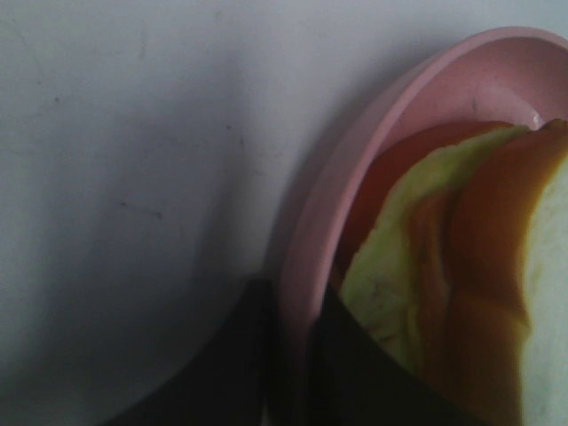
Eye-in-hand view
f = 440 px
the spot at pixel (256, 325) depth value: 0.090 meters
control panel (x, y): not in the image
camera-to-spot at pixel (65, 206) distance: 0.103 meters
